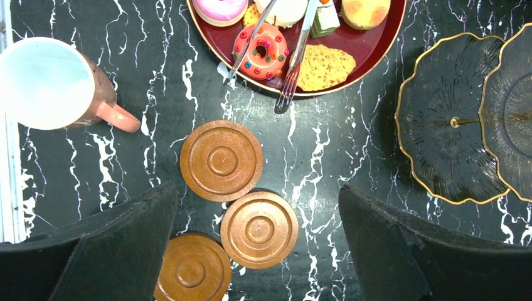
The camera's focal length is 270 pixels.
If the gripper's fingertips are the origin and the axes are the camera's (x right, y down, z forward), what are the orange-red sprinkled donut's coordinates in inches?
(0.1, -4.8, 7.4)
